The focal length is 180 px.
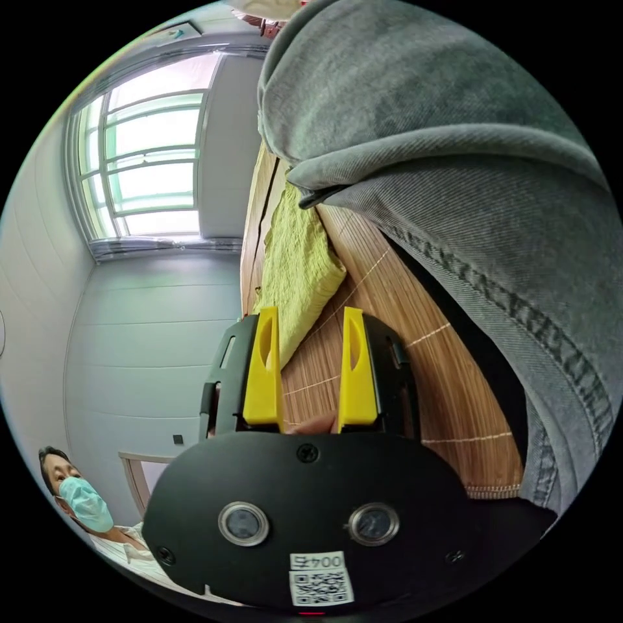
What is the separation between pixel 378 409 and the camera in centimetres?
6.2

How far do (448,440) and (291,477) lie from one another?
106mm

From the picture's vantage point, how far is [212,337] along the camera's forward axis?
198.9cm

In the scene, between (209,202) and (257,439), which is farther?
(209,202)

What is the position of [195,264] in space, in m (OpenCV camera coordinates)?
(-1.770, -0.780, 2.304)

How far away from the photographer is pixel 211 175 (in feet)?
4.925

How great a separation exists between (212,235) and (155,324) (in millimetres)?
1495

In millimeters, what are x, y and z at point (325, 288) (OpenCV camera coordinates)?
(13, -30, 190)

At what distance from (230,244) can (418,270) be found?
2869 millimetres

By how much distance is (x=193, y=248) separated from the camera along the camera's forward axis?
2.260 metres

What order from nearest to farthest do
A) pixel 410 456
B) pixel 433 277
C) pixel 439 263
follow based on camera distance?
pixel 410 456 < pixel 439 263 < pixel 433 277

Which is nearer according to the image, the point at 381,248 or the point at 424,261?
the point at 424,261

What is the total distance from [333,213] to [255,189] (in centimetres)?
112.0

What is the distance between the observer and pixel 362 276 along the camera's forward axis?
16.3cm

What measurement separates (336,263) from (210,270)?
2737mm

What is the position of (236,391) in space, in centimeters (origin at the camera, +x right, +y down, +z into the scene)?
(-3.2, 3.1, 6.7)

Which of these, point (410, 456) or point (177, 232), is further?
point (177, 232)

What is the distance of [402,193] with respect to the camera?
51 millimetres

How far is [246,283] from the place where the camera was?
1216 millimetres

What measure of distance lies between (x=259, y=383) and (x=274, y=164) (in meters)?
0.720

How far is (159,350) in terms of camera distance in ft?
5.399

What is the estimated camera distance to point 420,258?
0.279 feet

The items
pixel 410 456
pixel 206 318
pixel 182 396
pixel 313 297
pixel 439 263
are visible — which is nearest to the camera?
pixel 410 456
